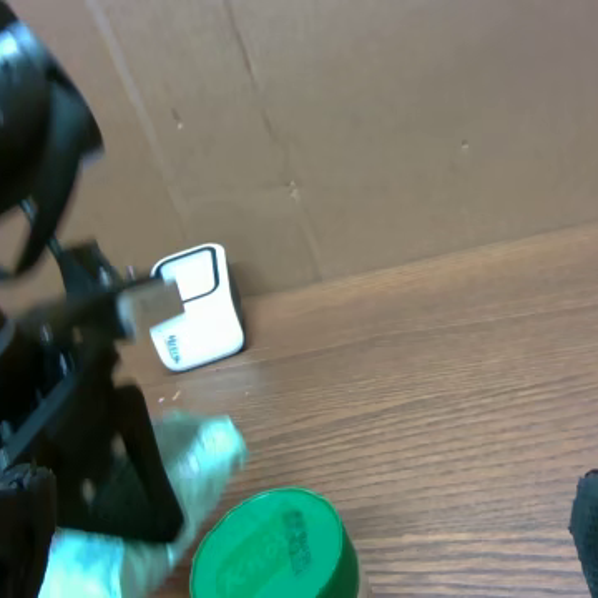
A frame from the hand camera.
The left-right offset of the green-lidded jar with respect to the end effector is 0.017m to the left.
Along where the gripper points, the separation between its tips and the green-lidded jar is 0.083m.
